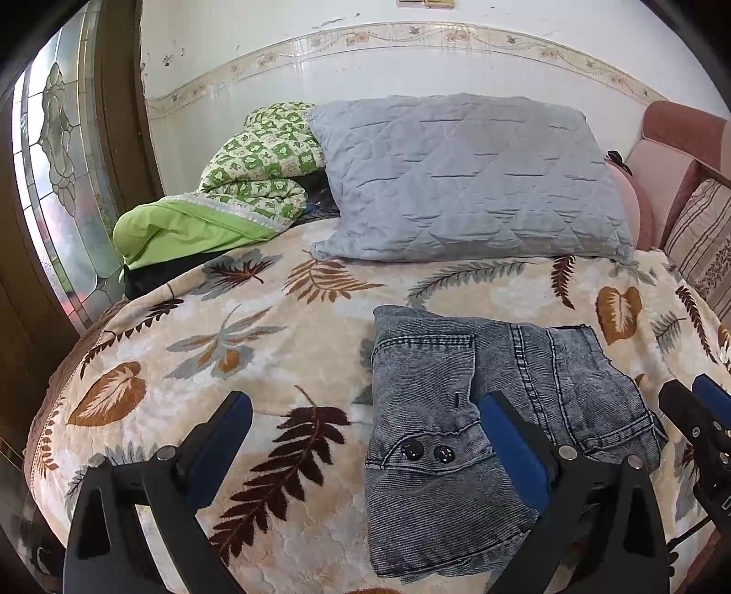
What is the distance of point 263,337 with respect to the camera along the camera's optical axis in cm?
32.5

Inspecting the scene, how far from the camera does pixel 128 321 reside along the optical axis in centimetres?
35.9

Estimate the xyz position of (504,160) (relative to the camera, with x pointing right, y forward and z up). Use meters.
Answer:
(0.252, 0.404, 0.276)

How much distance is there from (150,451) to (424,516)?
258 millimetres

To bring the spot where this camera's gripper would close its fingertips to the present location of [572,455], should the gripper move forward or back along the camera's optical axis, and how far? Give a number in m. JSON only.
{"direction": "back", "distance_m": 0.071}

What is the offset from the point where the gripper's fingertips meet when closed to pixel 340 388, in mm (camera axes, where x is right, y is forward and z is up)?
(-22, 132, -37)

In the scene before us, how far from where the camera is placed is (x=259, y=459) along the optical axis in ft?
0.658

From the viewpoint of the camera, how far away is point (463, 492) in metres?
0.132

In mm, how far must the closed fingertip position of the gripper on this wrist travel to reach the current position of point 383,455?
60

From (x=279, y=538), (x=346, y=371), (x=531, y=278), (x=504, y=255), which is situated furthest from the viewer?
(x=504, y=255)

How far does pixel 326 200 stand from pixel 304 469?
0.546 m

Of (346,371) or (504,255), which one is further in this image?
(504,255)

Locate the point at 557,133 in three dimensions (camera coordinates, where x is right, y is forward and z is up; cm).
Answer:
(39.7, 38.3, 37.2)

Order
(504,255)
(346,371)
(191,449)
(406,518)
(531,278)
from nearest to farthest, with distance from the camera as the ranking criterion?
(191,449) < (406,518) < (346,371) < (531,278) < (504,255)

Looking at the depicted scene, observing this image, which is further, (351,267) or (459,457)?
(351,267)

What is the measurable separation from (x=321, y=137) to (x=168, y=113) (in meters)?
0.832

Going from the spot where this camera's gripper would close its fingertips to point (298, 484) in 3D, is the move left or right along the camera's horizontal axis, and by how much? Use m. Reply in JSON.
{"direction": "left", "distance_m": 0.050}

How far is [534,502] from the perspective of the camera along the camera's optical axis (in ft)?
0.190

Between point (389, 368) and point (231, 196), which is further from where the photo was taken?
point (231, 196)

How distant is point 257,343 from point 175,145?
41.39 inches

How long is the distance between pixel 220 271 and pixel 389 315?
361 mm

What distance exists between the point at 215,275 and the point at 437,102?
0.543 metres

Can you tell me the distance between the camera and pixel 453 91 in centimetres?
60.4

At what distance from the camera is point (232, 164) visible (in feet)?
1.519

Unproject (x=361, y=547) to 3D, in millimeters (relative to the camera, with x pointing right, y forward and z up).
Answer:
(-2, 143, -160)

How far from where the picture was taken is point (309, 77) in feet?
2.066

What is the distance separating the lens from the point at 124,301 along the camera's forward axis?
1.424 ft
